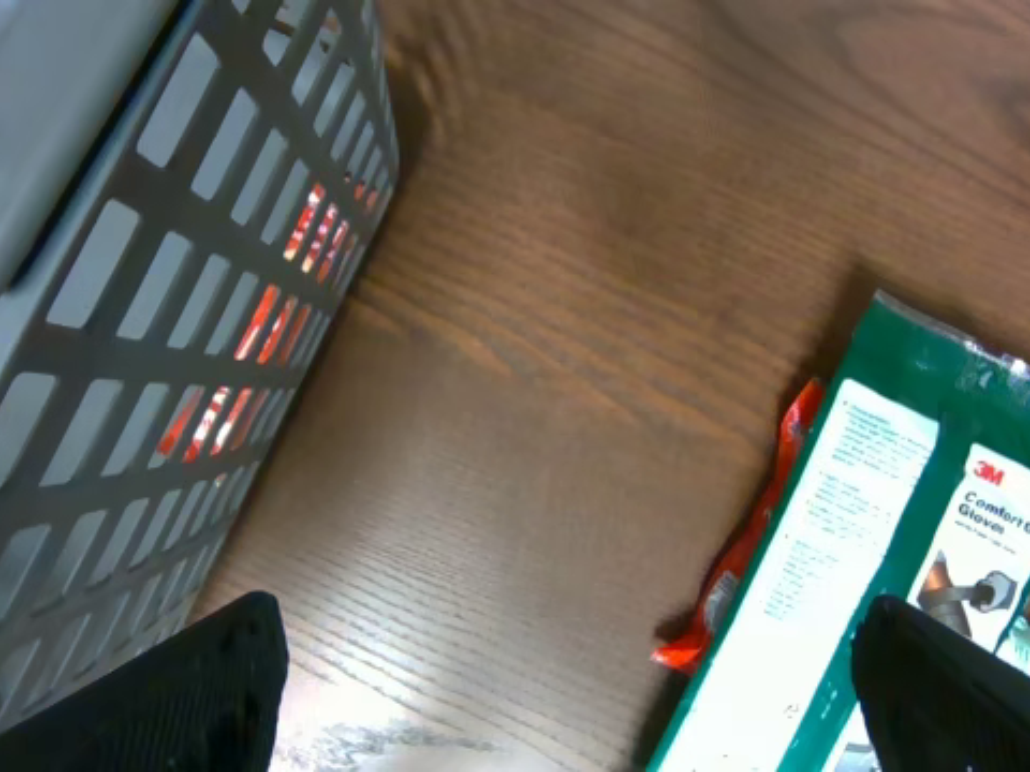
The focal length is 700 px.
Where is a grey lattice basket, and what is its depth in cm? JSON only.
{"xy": [80, 408], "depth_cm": 15.4}
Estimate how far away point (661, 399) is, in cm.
37.4
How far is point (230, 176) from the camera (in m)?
0.17
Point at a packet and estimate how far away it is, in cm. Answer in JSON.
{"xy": [958, 449], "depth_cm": 33.0}
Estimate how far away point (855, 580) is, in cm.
32.5
